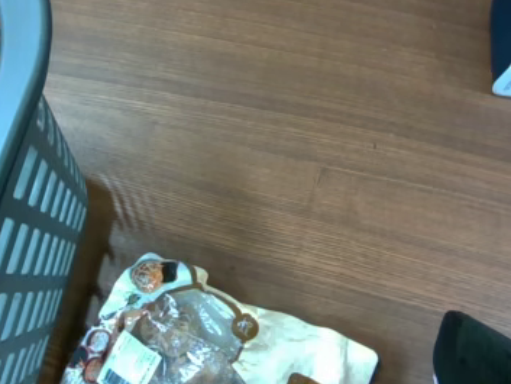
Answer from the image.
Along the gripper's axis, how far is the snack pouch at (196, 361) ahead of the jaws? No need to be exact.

203 mm

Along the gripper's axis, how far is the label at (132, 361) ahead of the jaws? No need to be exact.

204 mm

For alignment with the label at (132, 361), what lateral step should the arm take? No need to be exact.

left by 56 mm

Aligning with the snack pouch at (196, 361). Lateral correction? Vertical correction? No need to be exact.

left by 4 mm and down by 233 mm

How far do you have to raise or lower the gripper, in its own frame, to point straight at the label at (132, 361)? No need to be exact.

down by 235 mm

